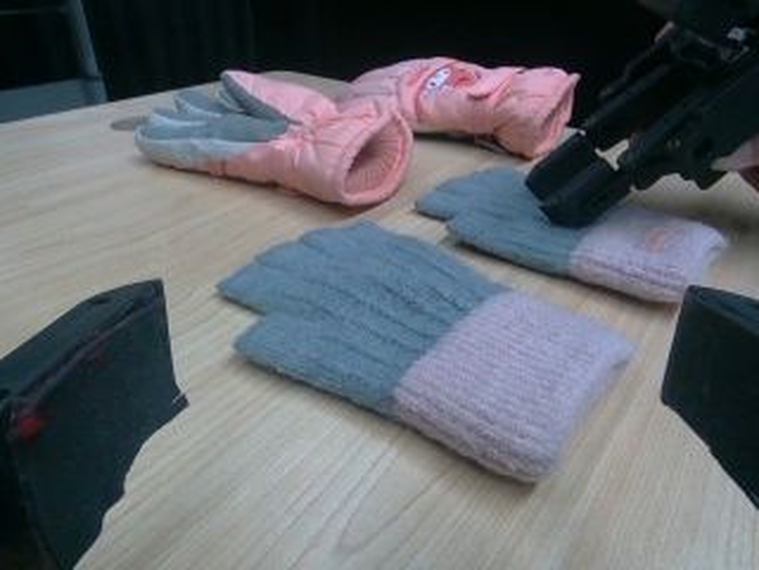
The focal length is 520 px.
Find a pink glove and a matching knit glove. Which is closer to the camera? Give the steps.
Pink glove: at (451, 96), depth ≈ 40.0 cm
Matching knit glove: at (643, 252), depth ≈ 24.5 cm
Depths: 24.5 < 40.0
Closer to the camera: matching knit glove
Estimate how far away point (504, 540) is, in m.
0.138
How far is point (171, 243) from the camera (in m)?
0.270
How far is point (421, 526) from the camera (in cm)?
14.0
